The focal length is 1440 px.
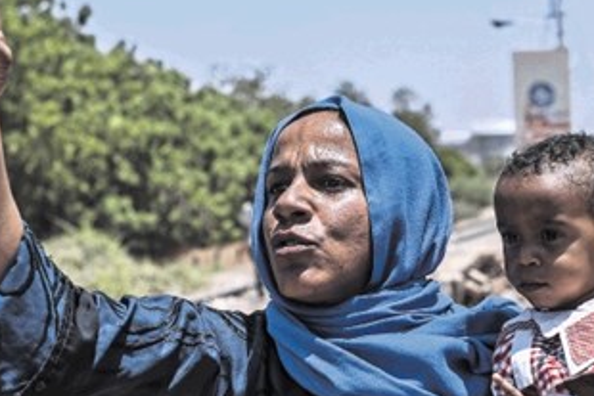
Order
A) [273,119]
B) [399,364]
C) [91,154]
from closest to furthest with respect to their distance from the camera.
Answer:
1. [399,364]
2. [91,154]
3. [273,119]

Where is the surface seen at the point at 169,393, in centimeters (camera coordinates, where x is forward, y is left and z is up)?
(208, 18, -28)

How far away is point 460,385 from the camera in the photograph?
2084 millimetres

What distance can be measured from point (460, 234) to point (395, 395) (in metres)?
35.8

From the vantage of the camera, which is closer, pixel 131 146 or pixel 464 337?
pixel 464 337

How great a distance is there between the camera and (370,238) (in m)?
2.11

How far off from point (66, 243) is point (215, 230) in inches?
307

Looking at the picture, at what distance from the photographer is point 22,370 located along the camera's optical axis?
6.36 feet

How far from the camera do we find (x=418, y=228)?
2182 millimetres

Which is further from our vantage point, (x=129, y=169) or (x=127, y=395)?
(x=129, y=169)

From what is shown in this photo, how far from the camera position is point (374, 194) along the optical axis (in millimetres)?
2118

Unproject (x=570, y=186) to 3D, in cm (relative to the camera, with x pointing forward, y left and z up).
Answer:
(211, -40, 2)

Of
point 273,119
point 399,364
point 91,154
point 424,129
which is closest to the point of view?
point 399,364

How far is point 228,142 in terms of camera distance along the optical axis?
2904 centimetres

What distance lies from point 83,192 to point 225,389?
22594 mm

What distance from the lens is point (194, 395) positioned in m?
2.10

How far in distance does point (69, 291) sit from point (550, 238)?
27.6 inches

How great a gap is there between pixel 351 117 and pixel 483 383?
1.46 ft

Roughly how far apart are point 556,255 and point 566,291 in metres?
0.06

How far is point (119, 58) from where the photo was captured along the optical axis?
2760 cm

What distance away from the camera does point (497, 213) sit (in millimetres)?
2160

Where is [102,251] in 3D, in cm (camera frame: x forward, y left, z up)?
(1944, 261, -72)
